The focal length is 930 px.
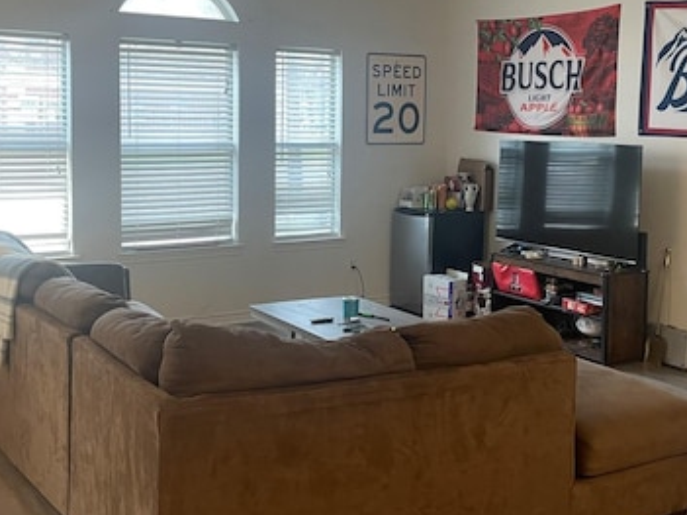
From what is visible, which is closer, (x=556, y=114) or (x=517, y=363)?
(x=517, y=363)

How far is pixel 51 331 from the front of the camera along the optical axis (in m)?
3.31

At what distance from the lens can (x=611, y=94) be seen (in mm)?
6055

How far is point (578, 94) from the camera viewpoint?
20.7ft

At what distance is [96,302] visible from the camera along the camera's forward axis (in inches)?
127

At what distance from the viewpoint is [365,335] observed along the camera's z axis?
2897 mm

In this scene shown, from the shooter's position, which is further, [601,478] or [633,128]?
[633,128]

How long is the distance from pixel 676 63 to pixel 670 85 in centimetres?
14

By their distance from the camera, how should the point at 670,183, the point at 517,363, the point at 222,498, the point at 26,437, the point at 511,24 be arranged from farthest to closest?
the point at 511,24, the point at 670,183, the point at 26,437, the point at 517,363, the point at 222,498

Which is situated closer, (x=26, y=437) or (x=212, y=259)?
(x=26, y=437)

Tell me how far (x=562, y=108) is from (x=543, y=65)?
36 cm

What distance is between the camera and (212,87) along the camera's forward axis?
21.2 ft

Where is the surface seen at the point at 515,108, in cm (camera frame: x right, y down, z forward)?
(127, -110, 682)

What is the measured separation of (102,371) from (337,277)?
437cm

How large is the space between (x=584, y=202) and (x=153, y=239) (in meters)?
2.87

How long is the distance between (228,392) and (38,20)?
3980mm

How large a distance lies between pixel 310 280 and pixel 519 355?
4049 millimetres

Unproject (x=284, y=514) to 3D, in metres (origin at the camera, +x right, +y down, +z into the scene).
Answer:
(-0.16, 0.72, 2.68)

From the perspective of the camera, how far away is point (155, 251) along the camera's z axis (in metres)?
6.36

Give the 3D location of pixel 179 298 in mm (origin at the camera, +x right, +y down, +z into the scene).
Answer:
(-1137, 280, 6500)

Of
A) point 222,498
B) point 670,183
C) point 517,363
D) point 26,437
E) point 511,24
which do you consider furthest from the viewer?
point 511,24

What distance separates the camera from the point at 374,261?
736cm

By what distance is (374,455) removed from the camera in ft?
9.17
